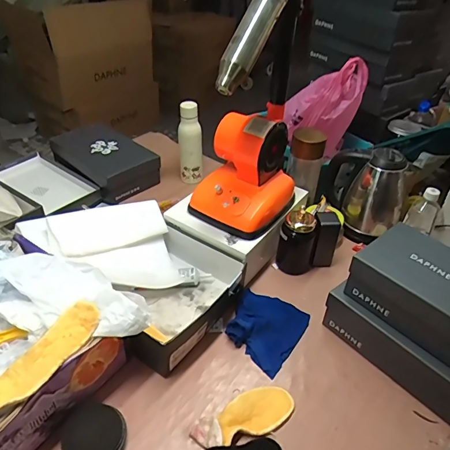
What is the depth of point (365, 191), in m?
0.949
